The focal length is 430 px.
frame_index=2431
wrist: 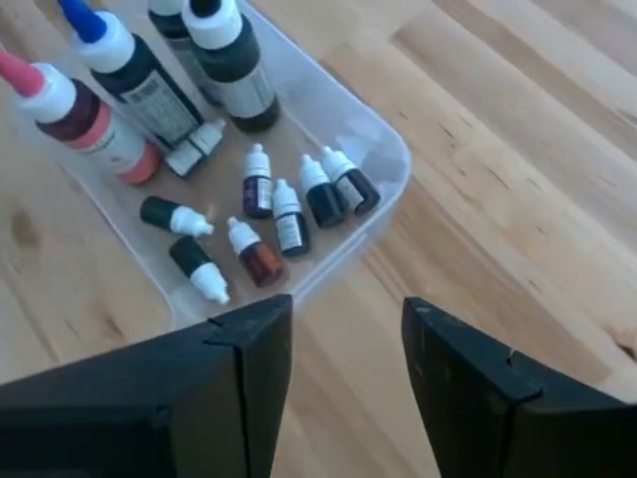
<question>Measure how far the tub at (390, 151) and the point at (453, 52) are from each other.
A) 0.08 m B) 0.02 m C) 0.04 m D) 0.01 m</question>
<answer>A</answer>
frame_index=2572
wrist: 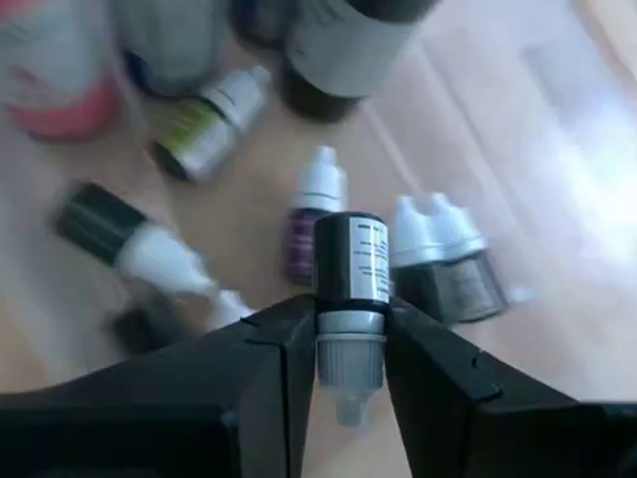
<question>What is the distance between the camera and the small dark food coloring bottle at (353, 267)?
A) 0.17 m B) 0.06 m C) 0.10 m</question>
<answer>C</answer>
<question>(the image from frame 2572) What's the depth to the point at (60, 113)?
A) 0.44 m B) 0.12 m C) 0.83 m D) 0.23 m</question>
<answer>B</answer>
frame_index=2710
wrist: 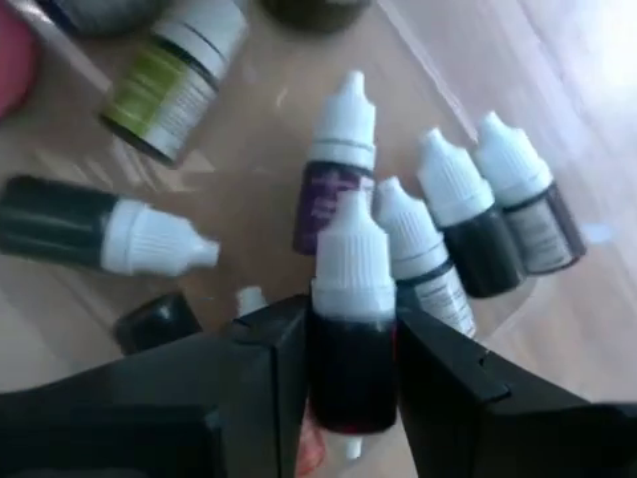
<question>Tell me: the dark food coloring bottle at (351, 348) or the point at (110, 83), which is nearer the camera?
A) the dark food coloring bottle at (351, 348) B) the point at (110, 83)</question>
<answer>A</answer>
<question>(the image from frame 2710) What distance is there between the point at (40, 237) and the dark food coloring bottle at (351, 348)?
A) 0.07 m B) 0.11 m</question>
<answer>A</answer>
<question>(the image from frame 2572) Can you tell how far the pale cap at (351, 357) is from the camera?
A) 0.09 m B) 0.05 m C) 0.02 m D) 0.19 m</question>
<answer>A</answer>
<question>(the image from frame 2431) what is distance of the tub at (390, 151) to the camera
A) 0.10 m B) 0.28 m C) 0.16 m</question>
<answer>B</answer>
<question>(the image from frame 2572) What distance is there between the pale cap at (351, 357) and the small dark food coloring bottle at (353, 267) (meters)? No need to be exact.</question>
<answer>0.02 m</answer>
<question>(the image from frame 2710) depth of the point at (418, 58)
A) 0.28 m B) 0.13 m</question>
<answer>B</answer>
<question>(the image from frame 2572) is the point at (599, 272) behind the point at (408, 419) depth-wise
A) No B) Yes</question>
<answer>B</answer>
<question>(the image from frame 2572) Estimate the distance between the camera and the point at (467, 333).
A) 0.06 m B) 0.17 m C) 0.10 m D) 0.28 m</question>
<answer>B</answer>
